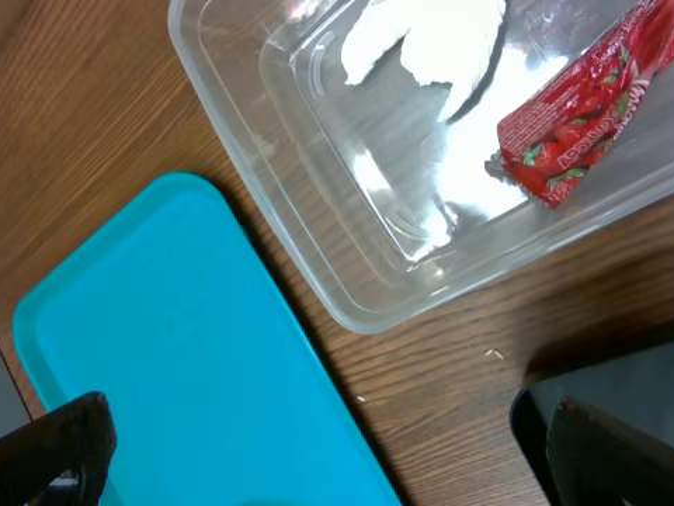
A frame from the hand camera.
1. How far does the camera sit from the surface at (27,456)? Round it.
7 cm.
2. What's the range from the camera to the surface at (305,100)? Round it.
30 cm.
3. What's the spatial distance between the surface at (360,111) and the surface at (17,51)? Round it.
34 cm.
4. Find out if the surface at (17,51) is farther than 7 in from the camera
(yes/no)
Yes.
